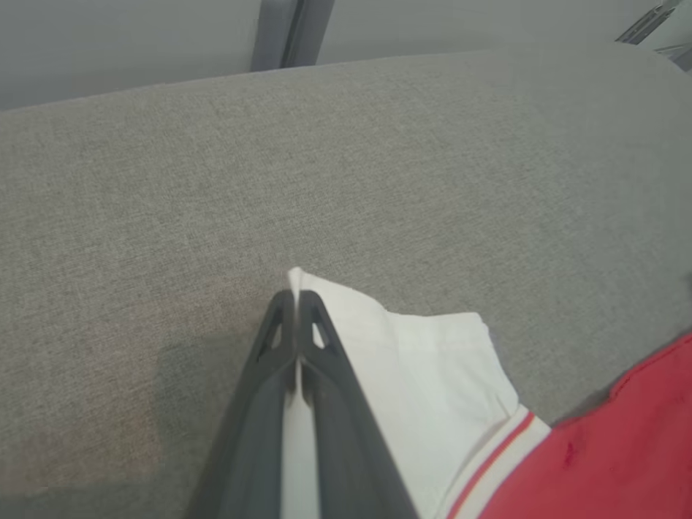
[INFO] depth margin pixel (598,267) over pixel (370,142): 1.3 inches
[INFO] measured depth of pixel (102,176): 5.8 inches
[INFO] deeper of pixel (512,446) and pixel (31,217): pixel (512,446)
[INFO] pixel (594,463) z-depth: 6.8 inches
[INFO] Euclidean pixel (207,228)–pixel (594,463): 8.3 inches
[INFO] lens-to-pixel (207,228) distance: 6.0 inches
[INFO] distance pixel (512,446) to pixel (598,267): 5.8 inches
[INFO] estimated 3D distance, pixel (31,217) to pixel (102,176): 1.3 inches
